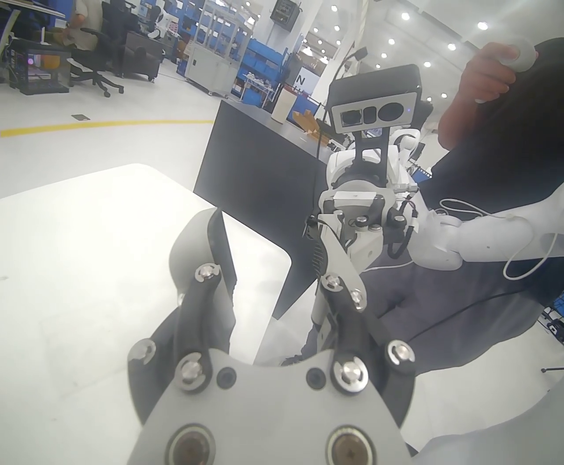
What's the as-the-crow-flies distance from point <108, 18> to point <236, 289> (metres)? -> 4.08
Compute the depth of point <108, 18> in camera coordinates. Give it in metres. -> 2.42
Pick the farther one: point <81, 270> or point <349, 40>. -> point <349, 40>
